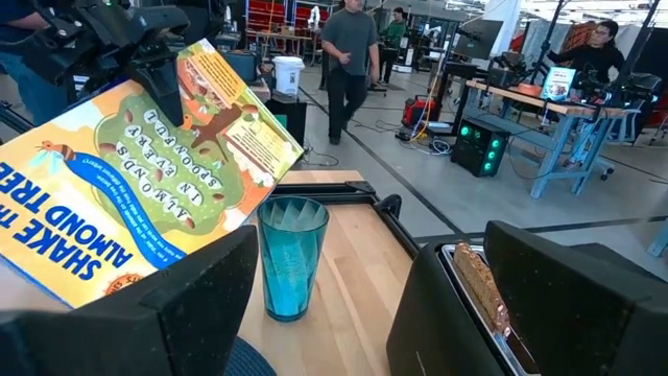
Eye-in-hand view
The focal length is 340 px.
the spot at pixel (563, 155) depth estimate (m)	3.4
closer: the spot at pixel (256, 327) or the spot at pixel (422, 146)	spot at pixel (256, 327)
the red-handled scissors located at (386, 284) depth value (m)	not in view
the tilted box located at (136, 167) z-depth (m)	0.3
